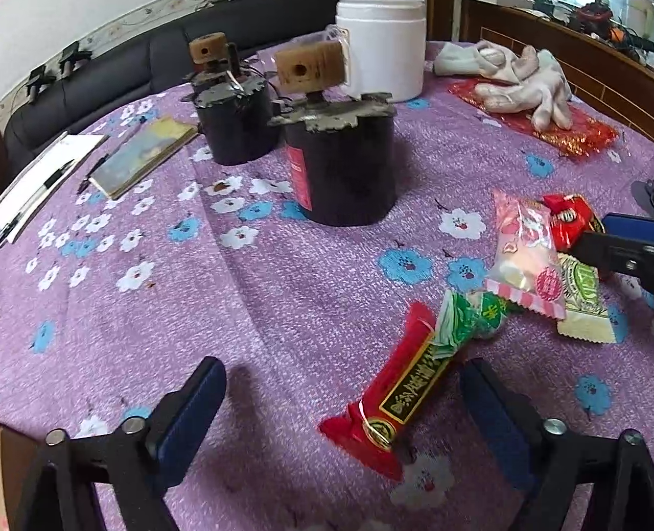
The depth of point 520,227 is 5 inches.
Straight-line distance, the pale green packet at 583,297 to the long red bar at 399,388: 4 inches.
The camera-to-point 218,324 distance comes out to 5 inches.
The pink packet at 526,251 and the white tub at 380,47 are 8 inches apart.
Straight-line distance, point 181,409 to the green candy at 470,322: 4 inches.
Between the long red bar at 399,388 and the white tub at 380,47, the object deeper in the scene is the white tub.
